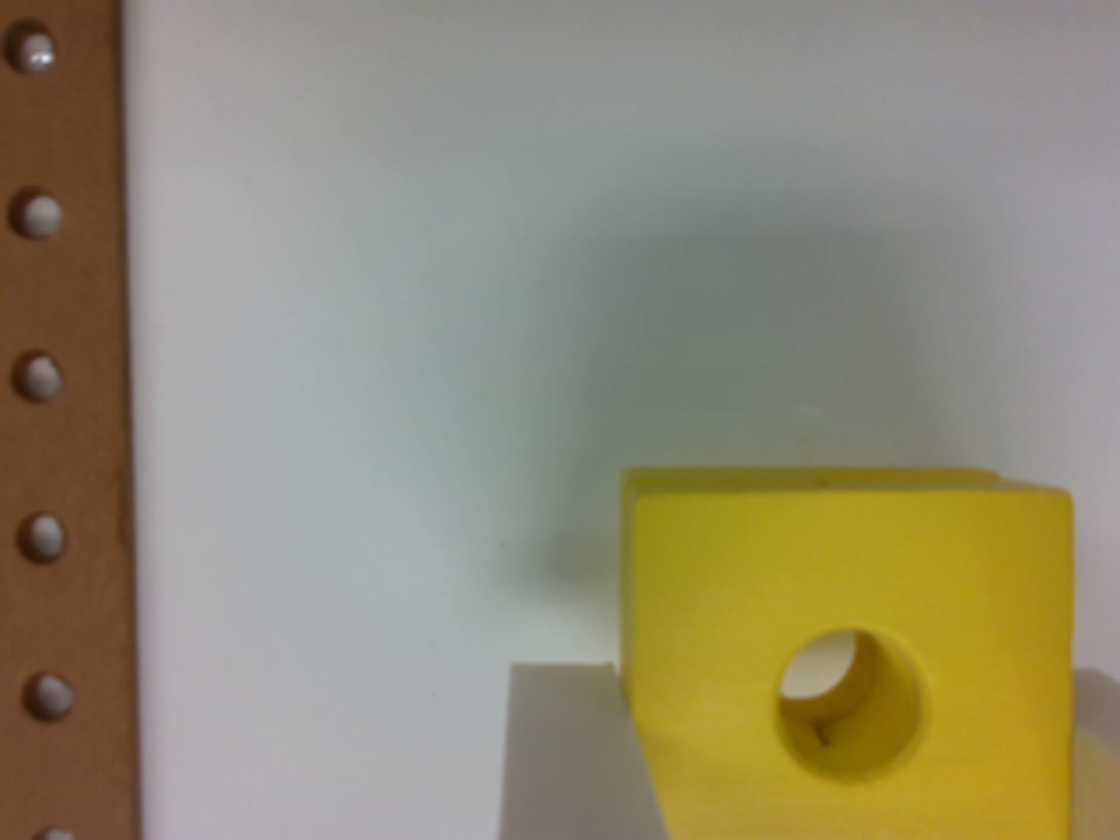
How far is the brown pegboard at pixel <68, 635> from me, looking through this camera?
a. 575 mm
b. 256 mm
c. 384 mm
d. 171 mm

d

